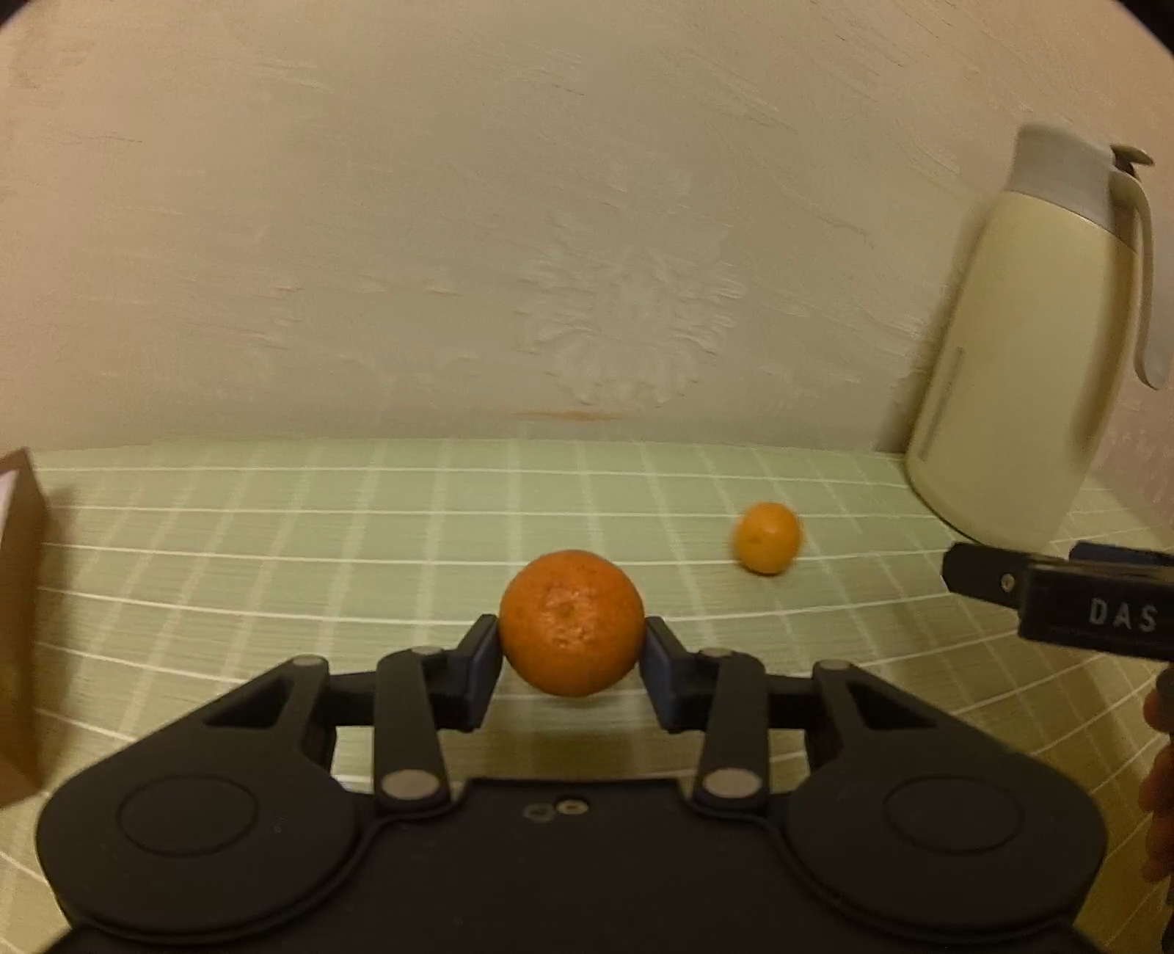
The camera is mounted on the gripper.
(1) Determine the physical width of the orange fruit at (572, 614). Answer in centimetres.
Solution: In reality, the orange fruit at (572, 614) is 3.9 centimetres wide.
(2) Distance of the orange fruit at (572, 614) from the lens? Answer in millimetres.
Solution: The distance between the lens and the orange fruit at (572, 614) is 136 millimetres.
